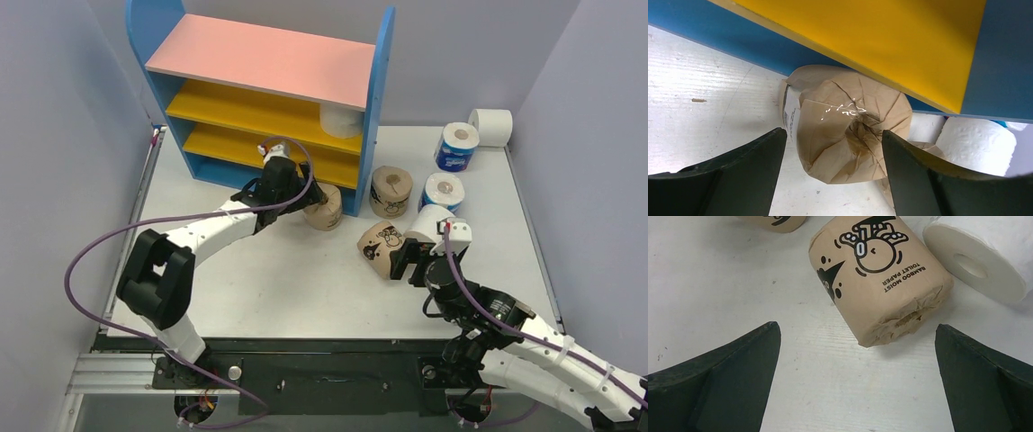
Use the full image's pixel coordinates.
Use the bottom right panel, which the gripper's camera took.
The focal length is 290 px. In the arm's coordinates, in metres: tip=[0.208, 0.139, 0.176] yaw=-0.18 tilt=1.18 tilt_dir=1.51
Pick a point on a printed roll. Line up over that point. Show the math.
Printed roll: pixel (878, 270)
Where the gripper would land: (902, 355)
Error right in the picture: about -0.004 m
Error up in the picture: about 0.063 m
Picture right, in the arm's axes = (cos(yaw), sin(yaw)) = (cos(-0.18), sin(-0.18)) = (0.984, -0.179)
Picture up, in the arm's axes = (-sin(yaw), cos(yaw)) = (0.179, 0.984)
Move = error right * picture right + error up * picture up = -0.004 * (0.984, -0.179) + 0.063 * (0.179, 0.984) = (0.007, 0.063) m
Target = tip + move = (0.208, 0.139) + (0.007, 0.063) = (0.215, 0.202) m
Distance to move = sqrt(0.007^2 + 0.063^2) = 0.063 m
Lined up before moving (within 0.02 m)? 0.063 >= 0.02, so no
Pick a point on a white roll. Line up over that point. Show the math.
White roll: pixel (1007, 227)
Where the gripper would land: (902, 355)
Error right in the picture: about 0.098 m
Error up in the picture: about 0.086 m
Picture right, in the arm's axes = (cos(yaw), sin(yaw)) = (cos(-0.18), sin(-0.18)) = (0.984, -0.179)
Picture up, in the arm's axes = (-sin(yaw), cos(yaw)) = (0.179, 0.984)
Move = error right * picture right + error up * picture up = 0.098 * (0.984, -0.179) + 0.086 * (0.179, 0.984) = (0.112, 0.067) m
Target = tip + move = (0.208, 0.139) + (0.112, 0.067) = (0.320, 0.206) m
Distance to move = sqrt(0.112^2 + 0.067^2) = 0.131 m
Lined up before moving (within 0.02 m)? 0.131 >= 0.02, so no
